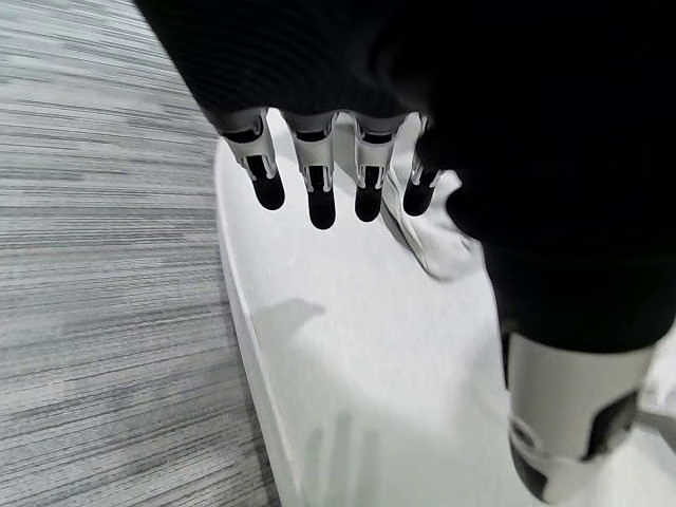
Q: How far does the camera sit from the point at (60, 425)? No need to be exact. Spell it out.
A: Forty centimetres
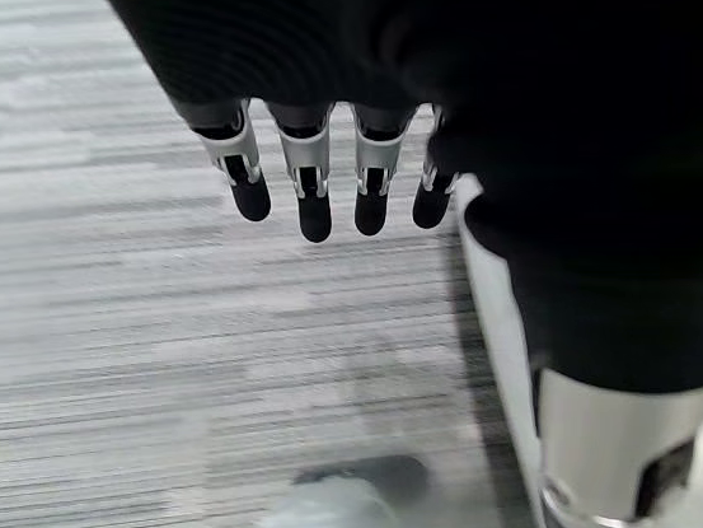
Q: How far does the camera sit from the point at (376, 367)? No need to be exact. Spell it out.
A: Fifty-nine centimetres
